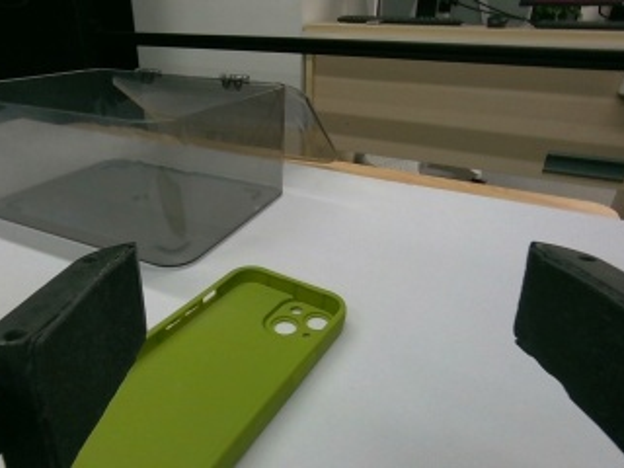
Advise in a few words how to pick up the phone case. Grip its opposite side edges gently.
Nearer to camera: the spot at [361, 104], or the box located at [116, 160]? box located at [116, 160]
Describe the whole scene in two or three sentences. A green phone case lies on a white tabletop between two dark gripper fingers. Behind it on the left is a see-through grey plastic box with its lid open. A dark bar runs across the background, with a pale wooden surface beyond it.
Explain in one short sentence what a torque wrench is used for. A torque wrench tightens bolts or nuts to a set torque.
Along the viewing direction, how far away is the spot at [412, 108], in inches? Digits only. 54.4
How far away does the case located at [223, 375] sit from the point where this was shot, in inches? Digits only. 7.7
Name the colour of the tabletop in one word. White
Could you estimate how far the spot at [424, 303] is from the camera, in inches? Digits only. 10.0
